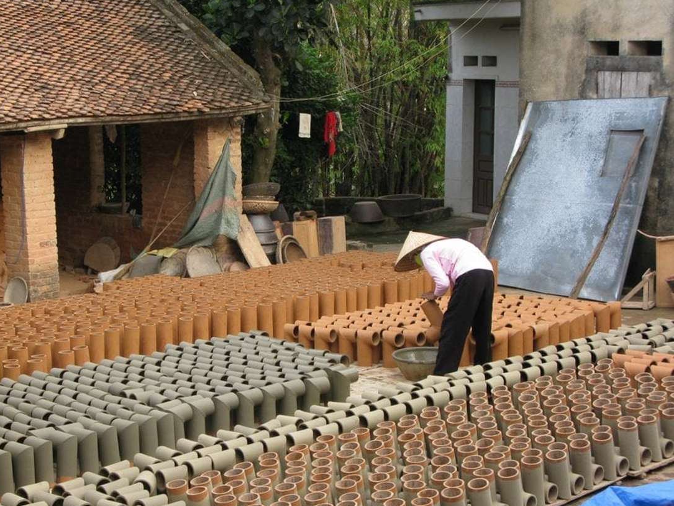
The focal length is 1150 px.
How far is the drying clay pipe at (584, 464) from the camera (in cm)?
755.1
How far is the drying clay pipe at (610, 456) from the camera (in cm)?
768.4
